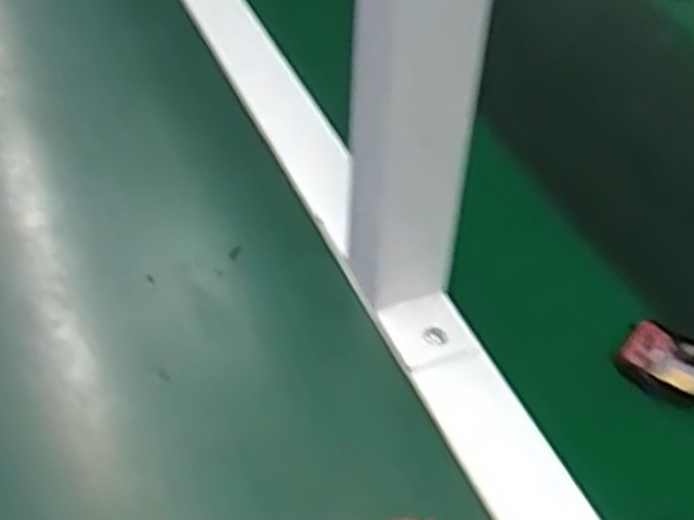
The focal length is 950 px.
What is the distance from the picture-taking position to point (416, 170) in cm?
42.3

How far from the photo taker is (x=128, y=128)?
77.4cm

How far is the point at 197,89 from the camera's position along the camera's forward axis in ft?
2.565

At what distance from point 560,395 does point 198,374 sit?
37.3 centimetres

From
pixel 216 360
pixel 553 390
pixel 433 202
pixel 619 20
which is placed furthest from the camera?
pixel 553 390

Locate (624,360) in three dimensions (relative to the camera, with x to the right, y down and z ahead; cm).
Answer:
(13.3, 4.8, 45.2)

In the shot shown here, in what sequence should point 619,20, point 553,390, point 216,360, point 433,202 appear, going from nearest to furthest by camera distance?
point 433,202, point 216,360, point 619,20, point 553,390

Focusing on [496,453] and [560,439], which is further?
[560,439]

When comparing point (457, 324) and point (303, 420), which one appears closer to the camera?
point (457, 324)

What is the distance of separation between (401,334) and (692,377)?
0.141 m

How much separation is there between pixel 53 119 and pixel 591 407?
489 millimetres

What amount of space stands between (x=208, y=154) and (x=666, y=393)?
47.2 cm

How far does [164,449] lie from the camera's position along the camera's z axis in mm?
522

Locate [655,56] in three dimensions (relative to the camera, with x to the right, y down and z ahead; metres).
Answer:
(0.226, -0.149, 0.691)

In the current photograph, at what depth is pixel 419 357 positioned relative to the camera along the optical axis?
17.92 inches

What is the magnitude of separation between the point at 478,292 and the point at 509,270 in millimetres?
29

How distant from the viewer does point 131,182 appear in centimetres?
79.9

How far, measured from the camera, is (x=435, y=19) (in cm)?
35.8

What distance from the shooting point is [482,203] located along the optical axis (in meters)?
0.698

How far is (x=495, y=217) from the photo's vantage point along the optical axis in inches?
27.77

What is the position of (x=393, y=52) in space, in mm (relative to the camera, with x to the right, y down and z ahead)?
(18, -80, 365)

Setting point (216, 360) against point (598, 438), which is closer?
point (216, 360)

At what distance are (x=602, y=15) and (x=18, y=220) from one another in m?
0.415
